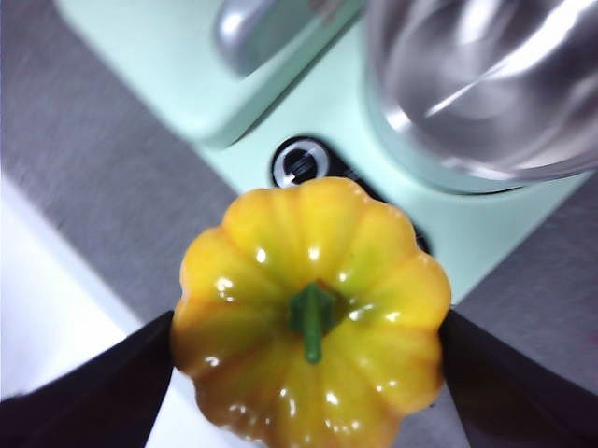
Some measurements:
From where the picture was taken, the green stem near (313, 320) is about 10 cm away.
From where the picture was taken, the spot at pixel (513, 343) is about 33 cm away.
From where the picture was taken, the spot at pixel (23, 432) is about 7 cm away.
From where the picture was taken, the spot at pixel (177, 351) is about 11 cm away.
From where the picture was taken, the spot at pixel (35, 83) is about 38 cm away.
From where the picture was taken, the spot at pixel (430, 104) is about 25 cm away.
